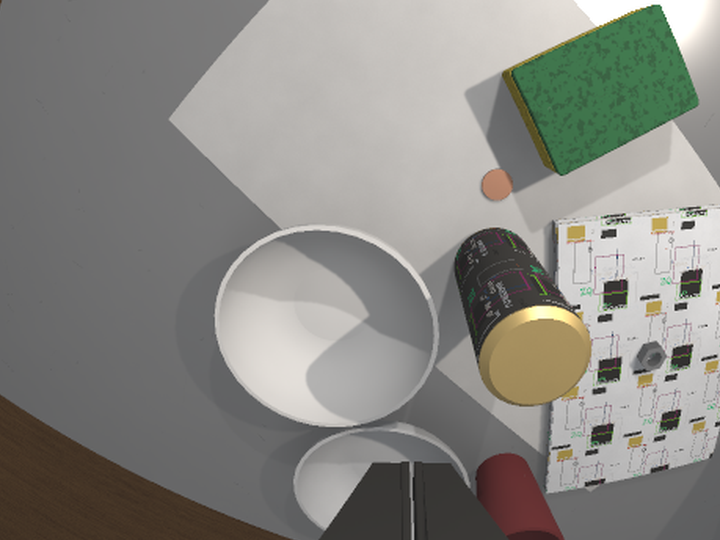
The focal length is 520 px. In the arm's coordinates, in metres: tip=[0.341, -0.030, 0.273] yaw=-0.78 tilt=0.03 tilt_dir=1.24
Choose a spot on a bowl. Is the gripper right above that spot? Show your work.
Bowl: at (327, 325)
Where the gripper would land: (406, 214)
Gap right in the image ~ -0.053 m
Gap up in the image ~ -0.081 m
Image right, in the arm's axes = (cos(yaw), sin(yaw)) = (cos(-0.78), sin(-0.78)) = (0.711, -0.703)
Image up, in the arm's axes = (-sin(yaw), cos(yaw)) = (0.703, 0.711)
Move = gap right * image right + gap up * image up = -0.053 * (0.711, -0.703) + (-0.081) * (0.703, 0.711) = (-0.095, -0.020) m
Target = tip + move = (0.341, -0.030) + (-0.095, -0.020) = (0.246, -0.050) m
Length of the move = sqrt((-0.095)**2 + (-0.020)**2) = 0.097 m
Lined up (within 0.02 m)? 0.097 >= 0.02, so no
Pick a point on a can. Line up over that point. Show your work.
Can: at (518, 321)
Where the gripper would land: (406, 214)
Gap right in the image ~ 0.048 m
Gap up in the image ~ -0.012 m
Image right, in the arm's axes = (cos(yaw), sin(yaw)) = (cos(-0.78), sin(-0.78)) = (0.711, -0.703)
Image up, in the arm's axes = (-sin(yaw), cos(yaw)) = (0.703, 0.711)
Move = gap right * image right + gap up * image up = 0.048 * (0.711, -0.703) + (-0.012) * (0.703, 0.711) = (0.026, -0.042) m
Target = tip + move = (0.341, -0.030) + (0.026, -0.042) = (0.367, -0.072) m
Length of the move = sqrt(0.026**2 + (-0.042)**2) = 0.049 m
Lined up to begin with (within 0.02 m)? 0.049 >= 0.02, so no
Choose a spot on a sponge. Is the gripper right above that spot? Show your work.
Sponge: at (601, 88)
Where the gripper would land: (406, 214)
Gap right in the image ~ 0.112 m
Gap up in the image ~ 0.090 m
Image right, in the arm's axes = (cos(yaw), sin(yaw)) = (cos(-0.78), sin(-0.78)) = (0.711, -0.703)
Image up, in the arm's axes = (-sin(yaw), cos(yaw)) = (0.703, 0.711)
Move = gap right * image right + gap up * image up = 0.112 * (0.711, -0.703) + 0.090 * (0.703, 0.711) = (0.143, -0.015) m
Target = tip + move = (0.341, -0.030) + (0.143, -0.015) = (0.484, -0.045) m
Length of the move = sqrt(0.143**2 + (-0.015)**2) = 0.144 m
Lined up (within 0.02 m)? 0.144 >= 0.02, so no
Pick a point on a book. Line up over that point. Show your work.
Book: at (636, 305)
Where the gripper would land: (406, 214)
Gap right in the image ~ 0.168 m
Gap up in the image ~ -0.059 m
Image right, in the arm's axes = (cos(yaw), sin(yaw)) = (cos(-0.78), sin(-0.78)) = (0.711, -0.703)
Image up, in the arm's axes = (-sin(yaw), cos(yaw)) = (0.703, 0.711)
Move = gap right * image right + gap up * image up = 0.168 * (0.711, -0.703) + (-0.059) * (0.703, 0.711) = (0.078, -0.160) m
Target = tip + move = (0.341, -0.030) + (0.078, -0.160) = (0.419, -0.190) m
Length of the move = sqrt(0.078**2 + (-0.160)**2) = 0.178 m
Lined up to begin with (within 0.02 m)? 0.178 >= 0.02, so no
